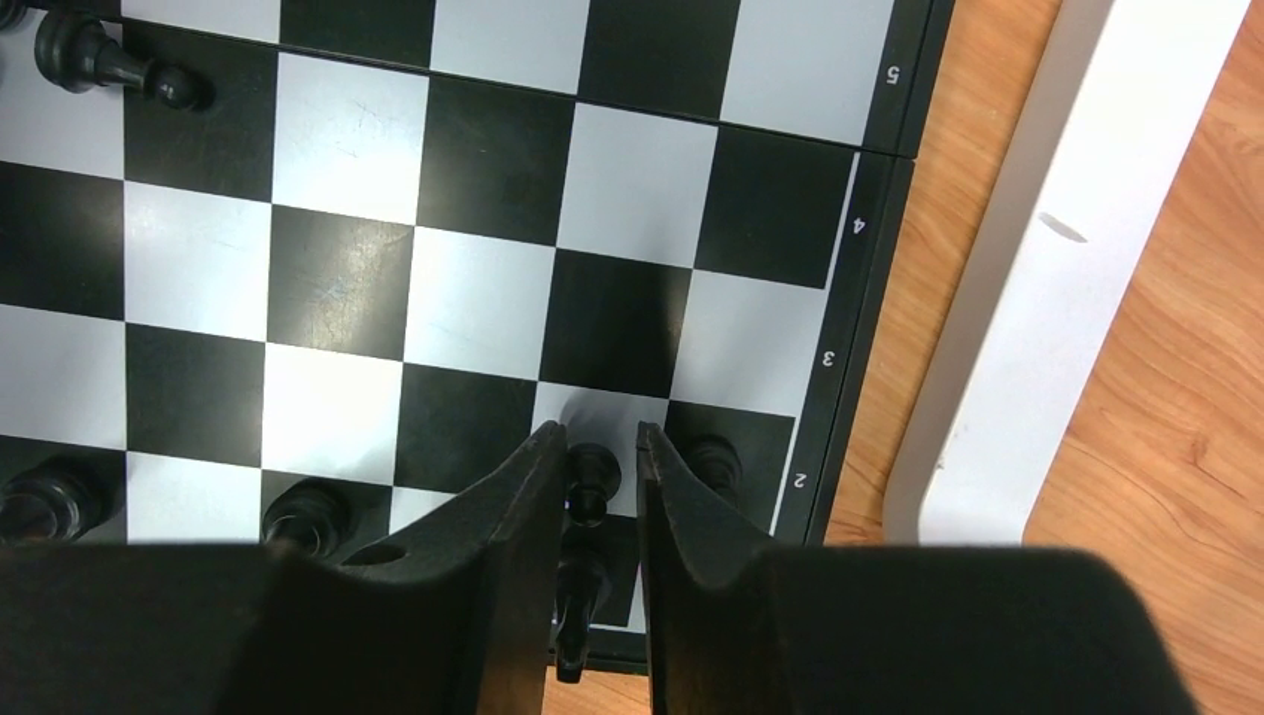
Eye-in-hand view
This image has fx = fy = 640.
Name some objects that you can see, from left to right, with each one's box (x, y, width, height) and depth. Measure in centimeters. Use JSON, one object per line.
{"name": "black and white chessboard", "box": [0, 0, 949, 667], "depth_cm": 14.4}
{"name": "black chess piece", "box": [0, 463, 115, 82], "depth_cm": 14.5}
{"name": "black chess piece", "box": [34, 9, 175, 101], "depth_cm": 12.1}
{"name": "black chess piece", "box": [261, 480, 91, 79], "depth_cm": 15.2}
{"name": "black chess piece", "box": [566, 444, 56, 83], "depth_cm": 15.1}
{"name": "white rectangular bar", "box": [884, 0, 365, 544], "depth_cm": 14.0}

